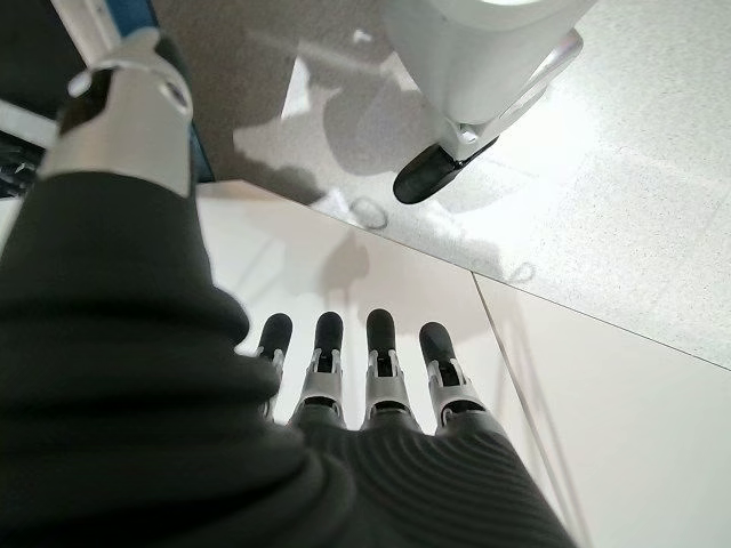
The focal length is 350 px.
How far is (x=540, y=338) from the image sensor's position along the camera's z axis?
1.166ft

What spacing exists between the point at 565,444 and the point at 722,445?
17.6 cm

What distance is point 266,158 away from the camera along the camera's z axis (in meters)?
0.598

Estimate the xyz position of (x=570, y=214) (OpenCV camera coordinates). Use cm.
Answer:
(35.5, -6.2, 56.8)

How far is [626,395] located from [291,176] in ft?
1.643

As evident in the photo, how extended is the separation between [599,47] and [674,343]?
1.548ft

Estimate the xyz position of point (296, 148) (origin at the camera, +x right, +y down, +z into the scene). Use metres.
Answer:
(-0.076, -0.173, 0.588)

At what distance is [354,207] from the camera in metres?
0.592

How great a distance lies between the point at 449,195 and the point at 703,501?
44.7 cm

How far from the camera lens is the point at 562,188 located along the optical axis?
1.841ft

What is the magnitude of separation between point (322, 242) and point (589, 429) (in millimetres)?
271

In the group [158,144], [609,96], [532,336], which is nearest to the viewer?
[158,144]

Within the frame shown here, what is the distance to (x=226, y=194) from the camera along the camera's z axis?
43.6cm

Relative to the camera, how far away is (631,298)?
58.2cm

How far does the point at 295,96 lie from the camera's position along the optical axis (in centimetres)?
56.7

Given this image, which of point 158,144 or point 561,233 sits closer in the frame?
point 158,144

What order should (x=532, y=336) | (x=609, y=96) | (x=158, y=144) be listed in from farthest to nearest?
1. (x=609, y=96)
2. (x=532, y=336)
3. (x=158, y=144)

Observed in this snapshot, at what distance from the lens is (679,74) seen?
50.8 centimetres

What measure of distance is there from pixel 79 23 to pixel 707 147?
0.757 meters

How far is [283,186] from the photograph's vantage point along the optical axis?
606mm

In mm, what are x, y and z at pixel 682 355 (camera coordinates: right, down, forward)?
(433, 130, 468)

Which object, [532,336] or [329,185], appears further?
[329,185]
